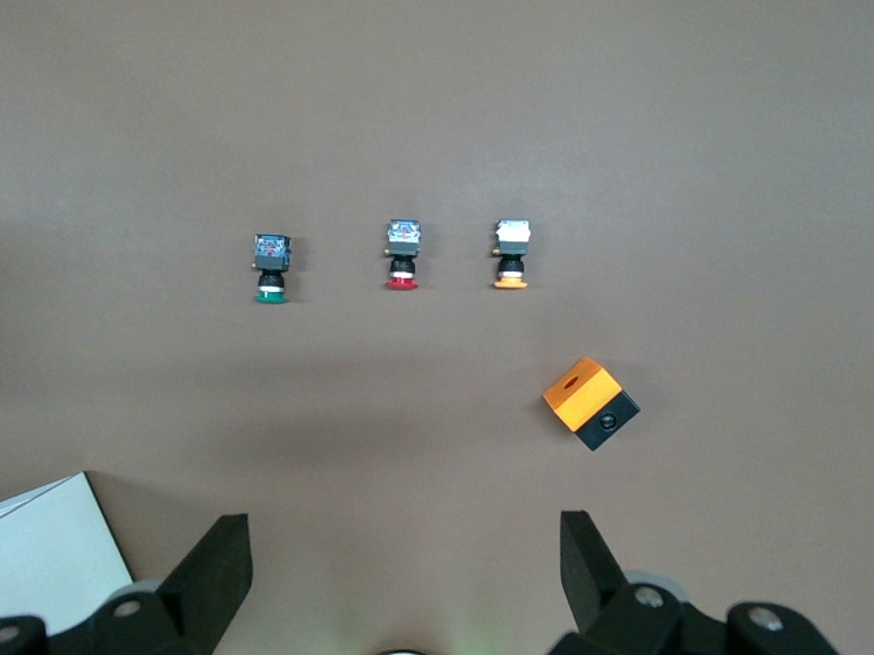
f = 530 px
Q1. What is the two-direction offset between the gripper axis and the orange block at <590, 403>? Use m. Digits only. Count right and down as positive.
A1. (+0.178, +0.067)

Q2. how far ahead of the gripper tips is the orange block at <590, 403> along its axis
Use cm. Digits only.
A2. 40.2

